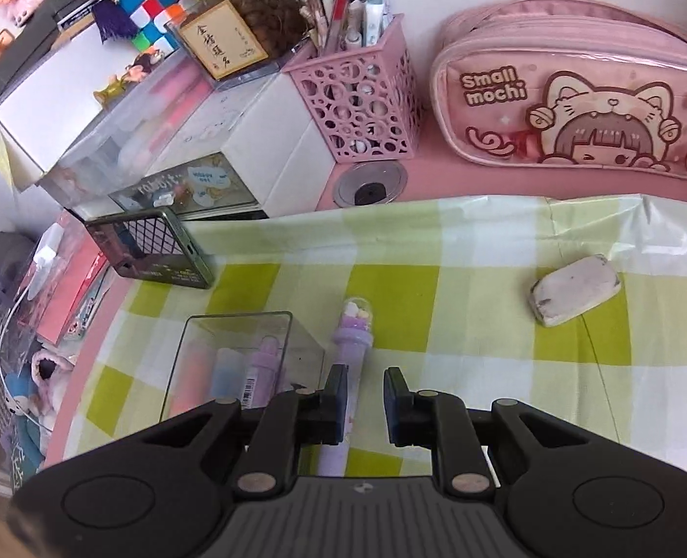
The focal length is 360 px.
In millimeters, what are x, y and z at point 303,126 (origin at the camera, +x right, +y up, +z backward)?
(-30, 113, -252)

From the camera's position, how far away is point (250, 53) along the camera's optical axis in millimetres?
213

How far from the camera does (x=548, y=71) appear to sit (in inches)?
5.85

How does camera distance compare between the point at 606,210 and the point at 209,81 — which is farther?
the point at 209,81

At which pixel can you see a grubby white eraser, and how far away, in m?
(575, 288), 0.156 m

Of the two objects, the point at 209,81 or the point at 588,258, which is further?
the point at 209,81

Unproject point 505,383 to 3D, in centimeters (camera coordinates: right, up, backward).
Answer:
(7.7, -4.9, -15.6)

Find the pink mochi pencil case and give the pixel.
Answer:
(590,97)

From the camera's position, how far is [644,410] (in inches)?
4.63

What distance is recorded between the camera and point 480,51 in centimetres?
15.7

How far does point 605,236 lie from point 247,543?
8.47 inches

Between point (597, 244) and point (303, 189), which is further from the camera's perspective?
point (303, 189)

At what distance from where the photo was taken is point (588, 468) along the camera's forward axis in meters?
0.051

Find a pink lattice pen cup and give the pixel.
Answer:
[360,107]

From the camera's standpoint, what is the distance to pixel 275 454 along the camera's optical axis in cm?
6.4

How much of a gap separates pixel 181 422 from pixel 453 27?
267mm

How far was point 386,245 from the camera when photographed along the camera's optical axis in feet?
0.730

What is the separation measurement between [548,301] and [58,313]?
2.018 feet

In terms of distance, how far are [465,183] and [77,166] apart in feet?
0.919

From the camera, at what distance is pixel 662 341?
129 millimetres
